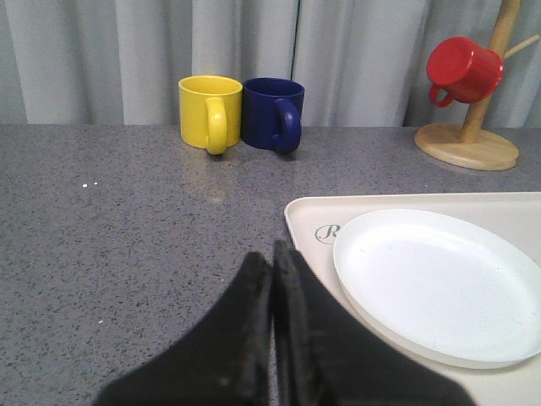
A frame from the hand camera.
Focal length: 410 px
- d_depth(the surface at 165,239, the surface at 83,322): 0.092 m
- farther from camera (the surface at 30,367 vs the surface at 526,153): the surface at 526,153
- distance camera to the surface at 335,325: 0.078 m
